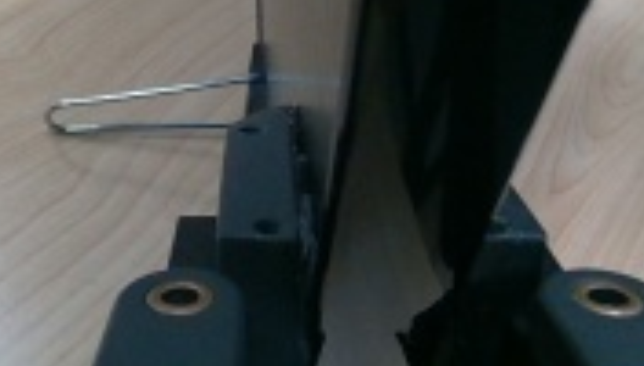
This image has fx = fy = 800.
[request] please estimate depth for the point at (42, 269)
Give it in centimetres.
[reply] roughly 23.1 centimetres
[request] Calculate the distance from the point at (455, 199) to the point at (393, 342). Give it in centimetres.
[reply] roughly 2.1 centimetres
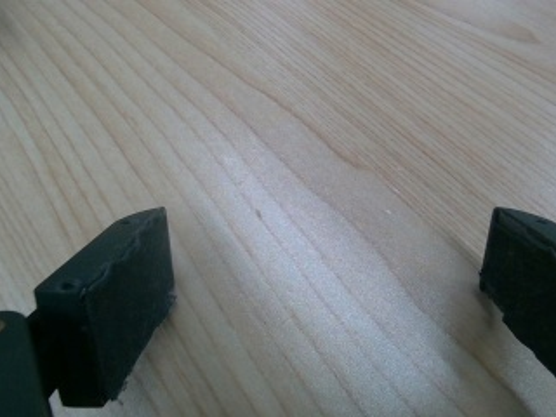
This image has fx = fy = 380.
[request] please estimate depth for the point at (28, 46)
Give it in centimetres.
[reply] roughly 14.8 centimetres
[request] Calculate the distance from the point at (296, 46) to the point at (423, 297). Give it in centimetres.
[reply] roughly 10.1 centimetres
